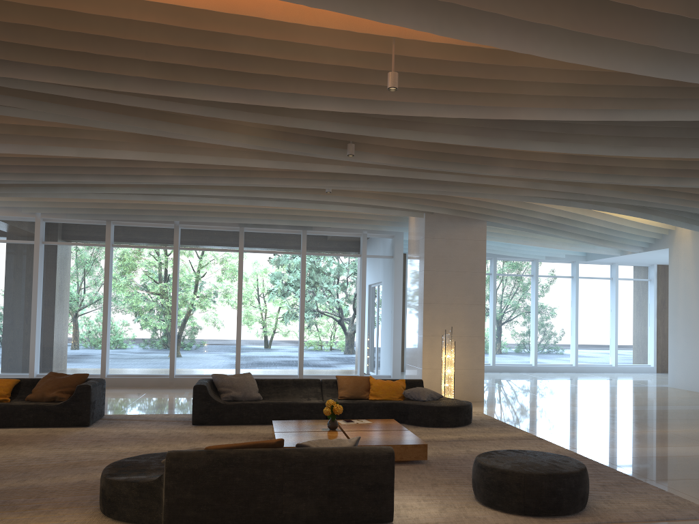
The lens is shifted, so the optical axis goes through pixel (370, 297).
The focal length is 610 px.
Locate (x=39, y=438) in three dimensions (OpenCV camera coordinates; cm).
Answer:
(-404, 173, 740)

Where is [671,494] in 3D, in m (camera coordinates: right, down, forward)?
(2.76, 1.81, 5.56)

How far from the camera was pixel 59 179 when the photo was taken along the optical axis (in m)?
8.97

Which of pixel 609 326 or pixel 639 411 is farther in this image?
pixel 609 326

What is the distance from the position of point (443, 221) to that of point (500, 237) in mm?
3647

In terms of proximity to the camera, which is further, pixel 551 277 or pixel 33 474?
pixel 551 277

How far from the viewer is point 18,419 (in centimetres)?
798

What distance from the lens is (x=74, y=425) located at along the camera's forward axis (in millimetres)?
8119

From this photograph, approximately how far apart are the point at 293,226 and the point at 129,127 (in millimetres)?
7069

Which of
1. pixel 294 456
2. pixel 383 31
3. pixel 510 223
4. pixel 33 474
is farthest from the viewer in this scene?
pixel 510 223

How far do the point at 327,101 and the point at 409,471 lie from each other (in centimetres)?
374

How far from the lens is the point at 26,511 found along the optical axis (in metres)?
4.70

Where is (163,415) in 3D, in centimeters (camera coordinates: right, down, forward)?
(-317, 181, 928)

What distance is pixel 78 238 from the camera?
12.9 meters

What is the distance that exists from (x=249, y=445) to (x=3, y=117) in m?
5.32

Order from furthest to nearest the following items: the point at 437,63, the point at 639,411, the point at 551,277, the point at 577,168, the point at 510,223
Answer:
the point at 551,277 → the point at 510,223 → the point at 639,411 → the point at 577,168 → the point at 437,63

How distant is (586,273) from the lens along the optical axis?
19.4m

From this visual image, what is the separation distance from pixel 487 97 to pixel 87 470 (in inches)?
208

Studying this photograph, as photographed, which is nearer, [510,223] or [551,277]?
[510,223]

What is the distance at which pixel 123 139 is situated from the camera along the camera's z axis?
7.41 m

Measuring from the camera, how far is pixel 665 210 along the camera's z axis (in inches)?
445

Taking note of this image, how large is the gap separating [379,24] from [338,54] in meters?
0.45

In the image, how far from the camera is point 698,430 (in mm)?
9056
